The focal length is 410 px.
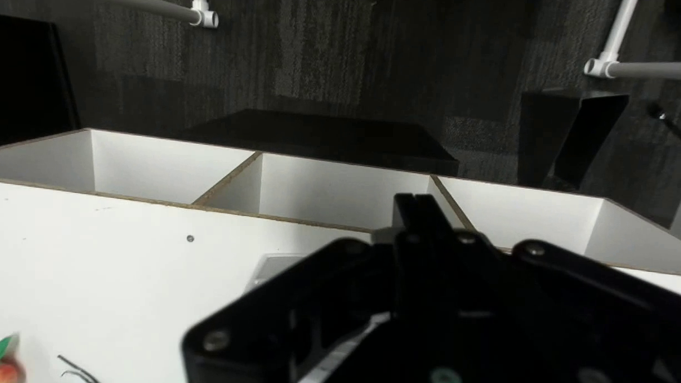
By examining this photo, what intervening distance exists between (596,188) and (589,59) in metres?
0.382

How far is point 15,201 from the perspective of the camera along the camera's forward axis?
424 millimetres

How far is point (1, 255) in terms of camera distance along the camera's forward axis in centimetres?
44.3

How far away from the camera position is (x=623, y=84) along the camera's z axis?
114.4 cm

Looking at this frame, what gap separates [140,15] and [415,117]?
814mm

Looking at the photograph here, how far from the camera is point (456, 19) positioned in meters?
1.097

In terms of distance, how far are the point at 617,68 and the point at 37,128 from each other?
152.3cm

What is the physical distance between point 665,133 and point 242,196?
1.231 m

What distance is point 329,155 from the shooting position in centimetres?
73.6

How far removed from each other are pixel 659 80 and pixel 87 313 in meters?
1.420

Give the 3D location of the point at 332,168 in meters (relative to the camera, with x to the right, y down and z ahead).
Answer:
(-0.014, -0.040, 0.707)

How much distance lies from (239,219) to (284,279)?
323mm

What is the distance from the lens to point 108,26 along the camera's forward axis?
1140 millimetres

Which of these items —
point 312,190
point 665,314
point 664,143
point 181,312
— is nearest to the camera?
point 665,314

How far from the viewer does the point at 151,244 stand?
42.9cm

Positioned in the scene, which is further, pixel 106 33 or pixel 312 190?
pixel 106 33

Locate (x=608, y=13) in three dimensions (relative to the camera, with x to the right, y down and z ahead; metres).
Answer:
(0.703, -0.466, 1.079)

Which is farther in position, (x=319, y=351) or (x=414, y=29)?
(x=414, y=29)

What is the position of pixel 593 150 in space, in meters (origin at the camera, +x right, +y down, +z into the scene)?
(0.597, -0.097, 0.968)

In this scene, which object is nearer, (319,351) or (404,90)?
(319,351)

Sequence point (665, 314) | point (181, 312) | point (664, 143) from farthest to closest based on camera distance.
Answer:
point (664, 143)
point (181, 312)
point (665, 314)

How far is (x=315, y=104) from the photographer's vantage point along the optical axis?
117.7 centimetres

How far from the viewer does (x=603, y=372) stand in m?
0.069
